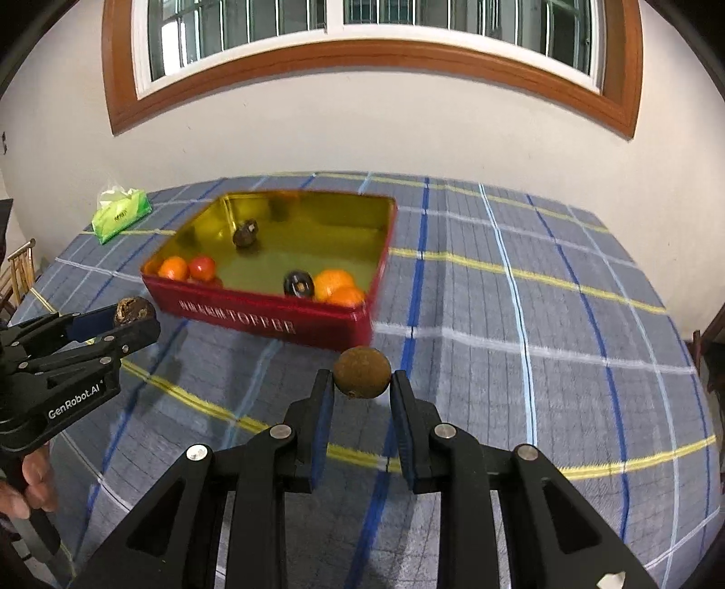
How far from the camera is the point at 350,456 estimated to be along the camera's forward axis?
0.155 metres

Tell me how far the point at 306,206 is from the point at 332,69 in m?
0.400

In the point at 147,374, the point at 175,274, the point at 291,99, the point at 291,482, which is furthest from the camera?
the point at 291,99

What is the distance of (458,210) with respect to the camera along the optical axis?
38.0cm

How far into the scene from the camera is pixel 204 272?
25.3cm

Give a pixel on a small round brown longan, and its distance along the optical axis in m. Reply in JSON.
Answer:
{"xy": [361, 372], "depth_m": 0.112}

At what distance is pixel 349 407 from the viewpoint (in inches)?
7.07

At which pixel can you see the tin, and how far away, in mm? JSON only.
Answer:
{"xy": [272, 320], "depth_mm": 201}

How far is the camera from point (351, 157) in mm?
576

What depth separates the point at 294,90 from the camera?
1.547ft

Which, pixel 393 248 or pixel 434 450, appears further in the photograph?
pixel 393 248

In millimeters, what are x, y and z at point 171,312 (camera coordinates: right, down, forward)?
(-192, 5, 236)

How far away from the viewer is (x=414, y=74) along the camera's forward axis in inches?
16.54

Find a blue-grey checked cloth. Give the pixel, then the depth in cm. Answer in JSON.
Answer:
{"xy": [544, 317], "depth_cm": 23.3}

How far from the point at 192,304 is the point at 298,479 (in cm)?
20.4

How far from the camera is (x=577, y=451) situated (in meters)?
0.140

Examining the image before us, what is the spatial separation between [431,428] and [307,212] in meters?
0.307

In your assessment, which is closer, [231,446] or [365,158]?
[231,446]

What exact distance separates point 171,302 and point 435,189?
42.0 cm

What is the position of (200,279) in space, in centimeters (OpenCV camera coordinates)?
(-16.6, -2.9, 25.3)
